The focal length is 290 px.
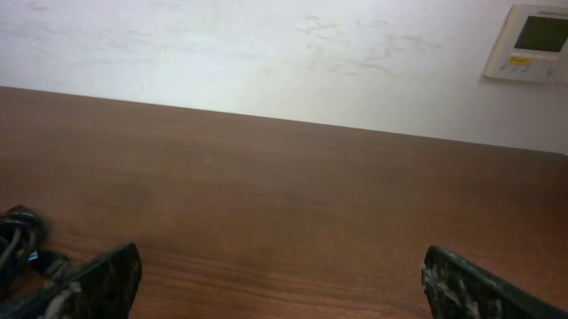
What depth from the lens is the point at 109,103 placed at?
614 mm

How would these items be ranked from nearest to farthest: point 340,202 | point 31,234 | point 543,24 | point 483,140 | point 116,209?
point 31,234
point 116,209
point 340,202
point 543,24
point 483,140

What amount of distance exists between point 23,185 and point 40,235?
117 mm

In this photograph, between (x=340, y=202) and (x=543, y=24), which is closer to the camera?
(x=340, y=202)

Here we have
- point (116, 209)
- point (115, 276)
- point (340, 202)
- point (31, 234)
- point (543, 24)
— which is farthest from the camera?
point (543, 24)

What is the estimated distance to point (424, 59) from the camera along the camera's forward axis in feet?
1.789

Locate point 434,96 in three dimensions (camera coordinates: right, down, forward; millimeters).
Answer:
(308, -125, 578)

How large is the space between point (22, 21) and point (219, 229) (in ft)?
2.016

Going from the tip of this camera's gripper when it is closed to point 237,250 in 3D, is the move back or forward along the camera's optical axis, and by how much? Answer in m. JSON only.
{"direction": "forward", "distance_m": 0.215}

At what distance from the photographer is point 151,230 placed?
32.2 cm

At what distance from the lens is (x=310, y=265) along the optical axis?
0.301 meters

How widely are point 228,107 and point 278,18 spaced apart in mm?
207

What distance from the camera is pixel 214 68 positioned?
0.585m

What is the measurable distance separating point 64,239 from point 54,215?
47 mm

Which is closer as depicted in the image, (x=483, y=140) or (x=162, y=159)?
(x=162, y=159)

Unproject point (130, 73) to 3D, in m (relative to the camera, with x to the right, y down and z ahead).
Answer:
(-0.320, -0.180, 0.603)

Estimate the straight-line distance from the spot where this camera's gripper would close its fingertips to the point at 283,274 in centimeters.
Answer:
21.1

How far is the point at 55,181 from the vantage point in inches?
14.91

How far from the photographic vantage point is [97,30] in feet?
1.856

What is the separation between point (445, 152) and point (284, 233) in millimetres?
405

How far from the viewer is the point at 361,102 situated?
59.6 centimetres

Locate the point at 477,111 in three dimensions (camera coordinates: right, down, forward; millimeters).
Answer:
(400, -96, 585)

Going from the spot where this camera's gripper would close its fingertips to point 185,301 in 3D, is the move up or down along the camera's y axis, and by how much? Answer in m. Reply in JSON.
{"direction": "down", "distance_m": 0.093}

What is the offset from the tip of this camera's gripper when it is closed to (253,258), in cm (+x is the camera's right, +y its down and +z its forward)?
(-3.0, 7.0, 20.8)

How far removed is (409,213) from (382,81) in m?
0.290

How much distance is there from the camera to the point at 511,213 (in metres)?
0.417
